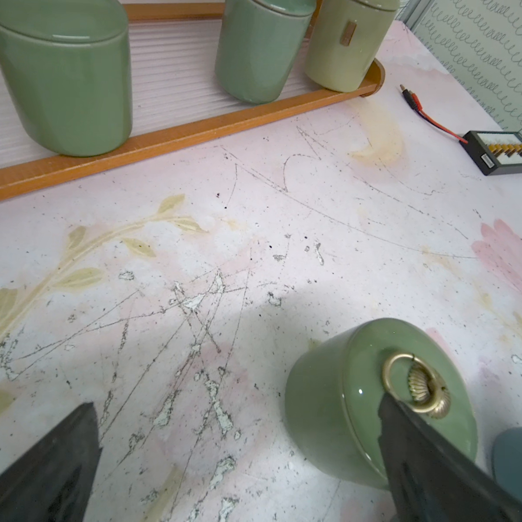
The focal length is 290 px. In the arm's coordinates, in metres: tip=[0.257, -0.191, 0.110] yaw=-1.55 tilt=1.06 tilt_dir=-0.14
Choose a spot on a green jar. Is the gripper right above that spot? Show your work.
Green jar: pixel (60, 42)
Spot straight below the gripper: (195, 435)
Offset right in the image: about -0.100 m
Offset up in the image: about 0.160 m
Image right, in the arm's axes = (cos(yaw), sin(yaw)) = (cos(-1.55), sin(-1.55)) = (0.021, -1.000)
Image up, in the arm's axes = (-sin(yaw), cos(yaw)) = (1.000, 0.021)
Move = offset right * image right + offset up * image up = -0.100 * (0.021, -1.000) + 0.160 * (1.000, 0.021) = (0.158, 0.103) m
Target = tip + move = (0.257, -0.191) + (0.158, 0.103) = (0.415, -0.088) m
Distance to move = sqrt(0.158^2 + 0.103^2) = 0.189 m
Lined up (within 0.02 m)? 0.189 >= 0.02, so no
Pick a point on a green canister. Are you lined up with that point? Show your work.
Green canister: pixel (384, 356)
Spot straight below the gripper: (195, 435)
Offset right in the image: about 0.075 m
Offset up in the image: about 0.027 m
Image right, in the arm's axes = (cos(yaw), sin(yaw)) = (cos(-1.55), sin(-1.55)) = (0.021, -1.000)
Image up, in the arm's axes = (-sin(yaw), cos(yaw)) = (1.000, 0.021)
Move = offset right * image right + offset up * image up = 0.075 * (0.021, -1.000) + 0.027 * (1.000, 0.021) = (0.029, -0.074) m
Target = tip + move = (0.257, -0.191) + (0.029, -0.074) = (0.286, -0.265) m
Distance to move = sqrt(0.029^2 + (-0.074)^2) = 0.079 m
Lined up (within 0.02 m)? 0.079 >= 0.02, so no
